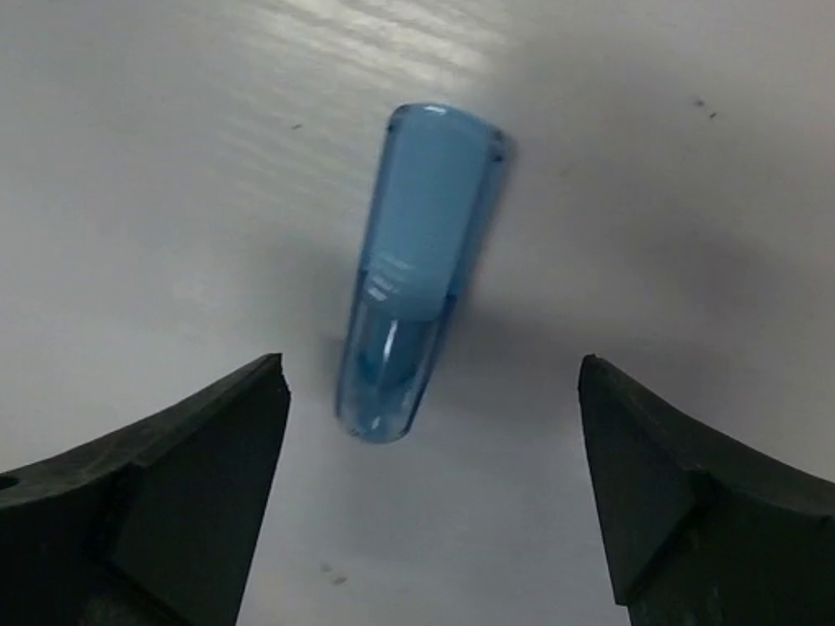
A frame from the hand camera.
- L/R offset from the jaws to the stubby blue marker: 0.004 m to the left
- approach-axis distance from the jaw tips to the stubby blue marker: 0.017 m
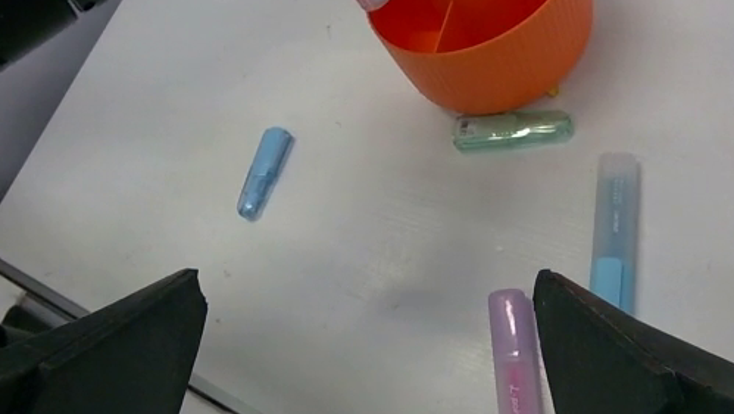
- L/R offset from the jaws to the green marker: 0.092 m to the right
- approach-axis distance from the jaw tips to the orange organiser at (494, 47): 0.220 m
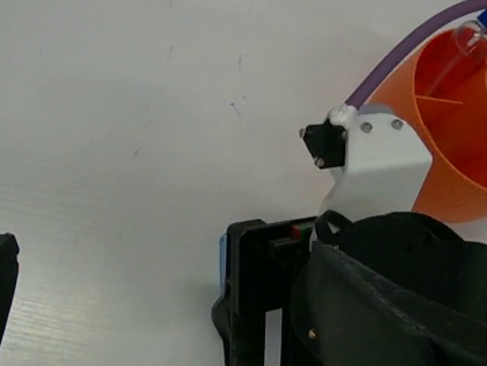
- L/R offset from the jaws to the organiser at (480, 132): 0.229 m to the right
- approach-axis distance from the jaw tips to the organiser at (480, 132): 0.206 m
